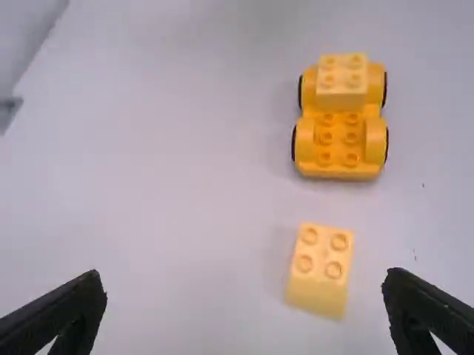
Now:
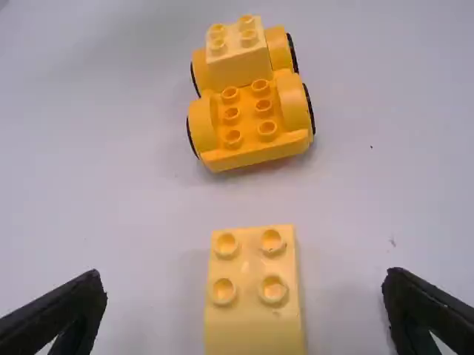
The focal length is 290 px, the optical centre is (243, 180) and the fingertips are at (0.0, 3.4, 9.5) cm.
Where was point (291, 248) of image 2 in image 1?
[350, 248]
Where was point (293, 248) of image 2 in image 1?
[352, 249]
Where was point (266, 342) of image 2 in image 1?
[325, 296]
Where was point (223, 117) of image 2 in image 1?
[320, 138]
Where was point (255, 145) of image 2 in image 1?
[339, 167]
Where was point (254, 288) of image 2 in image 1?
[323, 266]
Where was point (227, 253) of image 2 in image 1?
[310, 240]
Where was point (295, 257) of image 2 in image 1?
[351, 254]
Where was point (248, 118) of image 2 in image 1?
[338, 144]
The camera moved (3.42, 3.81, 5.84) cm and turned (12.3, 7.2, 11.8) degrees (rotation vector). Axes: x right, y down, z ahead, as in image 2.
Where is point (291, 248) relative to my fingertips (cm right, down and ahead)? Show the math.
In image 1: (350, 248)
Lens distortion: small
Corrected for the turn = (350, 248) rotated by (-12.3, -7.2, -11.8) degrees = (334, 292)
Shift in y = 292 − 248 = 44 px
Pixels from centre = 292 − 180 = 112 px
Depth = (focal length × move down − pixels from centre × move ahead) ÷ shift = (290 × 3.81 − 112 × 5.84) ÷ 44 = (1104.9 − 654.08) ÷ 44 = 450.82 ÷ 44 = 10.2 cm
Right of the camera = (x − centre x) × depth ÷ focal length = (291 − 243) × 10.2 ÷ 290 = 1.7 cm
Down from the camera = (y − centre y) × depth ÷ focal length = (248 − 180) × 10.2 ÷ 290 = 2.4 cm
From the fingertips = (right, down, depth) − fingertips = (1.7, 2.4, 10.2) − (0.0, 3.4, 9.5) = (1.7, -1.0, 0.7) cm
Is that point where the fingertips would close? maybe
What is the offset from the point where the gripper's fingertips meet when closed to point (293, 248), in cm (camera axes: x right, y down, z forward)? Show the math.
In image 1: (352, 249)
Lens distortion: small
Corrected for the turn = (352, 249) rotated by (-12.3, -7.2, -11.8) degrees = (336, 293)
Shift in y = 293 − 248 = 45 px
Pixels from centre = 293 − 180 = 113 px
Depth = (focal length × move down − pixels from centre × move ahead) ÷ shift = (290 × 3.81 − 113 × 5.84) ÷ 45 = (1104.9 − 659.92) ÷ 45 = 444.98 ÷ 45 = 9.9 cm
Right of the camera = (x − centre x) × depth ÷ focal length = (293 − 243) × 9.9 ÷ 290 = 1.7 cm
Down from the camera = (y − centre y) × depth ÷ focal length = (248 − 180) × 9.9 ÷ 290 = 2.3 cm
From the fingertips = (right, down, depth) − fingertips = (1.7, 2.3, 9.9) − (0.0, 3.4, 9.5) = (1.7, -1.1, 0.4) cm
Is that point where the fingertips would close? maybe
